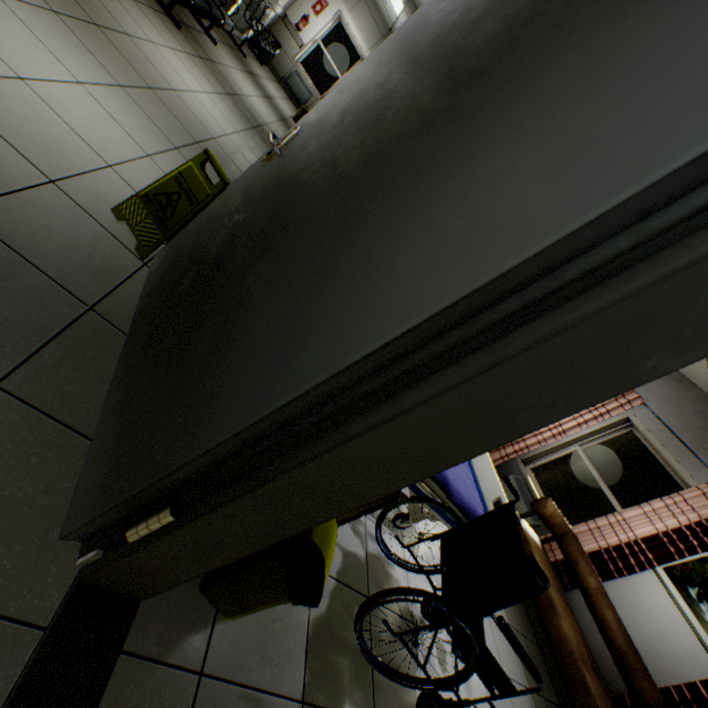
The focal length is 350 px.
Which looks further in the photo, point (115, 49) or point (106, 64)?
point (115, 49)

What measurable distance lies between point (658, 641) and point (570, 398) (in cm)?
491

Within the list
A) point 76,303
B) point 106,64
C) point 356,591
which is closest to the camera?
point 76,303

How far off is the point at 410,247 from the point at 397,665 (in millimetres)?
2288

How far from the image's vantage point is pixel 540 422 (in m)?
0.67

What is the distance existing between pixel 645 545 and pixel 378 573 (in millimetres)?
3657

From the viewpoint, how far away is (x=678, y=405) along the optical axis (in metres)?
4.89

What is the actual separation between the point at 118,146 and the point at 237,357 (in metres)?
2.22

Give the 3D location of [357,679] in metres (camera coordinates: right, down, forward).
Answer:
(0.02, 1.53, 1.67)

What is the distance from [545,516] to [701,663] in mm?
1679

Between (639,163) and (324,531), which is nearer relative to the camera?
(639,163)

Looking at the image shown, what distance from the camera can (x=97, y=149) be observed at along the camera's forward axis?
205cm

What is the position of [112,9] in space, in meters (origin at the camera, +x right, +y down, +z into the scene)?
(-2.20, -3.14, 3.22)

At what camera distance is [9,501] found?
3.20ft

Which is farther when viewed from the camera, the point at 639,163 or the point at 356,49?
the point at 356,49

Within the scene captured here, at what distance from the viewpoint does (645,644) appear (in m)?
3.63

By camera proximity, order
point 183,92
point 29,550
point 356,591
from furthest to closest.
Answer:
point 183,92, point 356,591, point 29,550

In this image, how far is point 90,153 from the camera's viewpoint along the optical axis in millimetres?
1980

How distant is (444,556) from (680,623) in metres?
3.54

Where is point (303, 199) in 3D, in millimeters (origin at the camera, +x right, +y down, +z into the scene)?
(-163, -501, 1148)

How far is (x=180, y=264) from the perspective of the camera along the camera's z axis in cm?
158

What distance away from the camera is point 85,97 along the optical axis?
7.24ft

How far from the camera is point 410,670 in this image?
6.61 feet
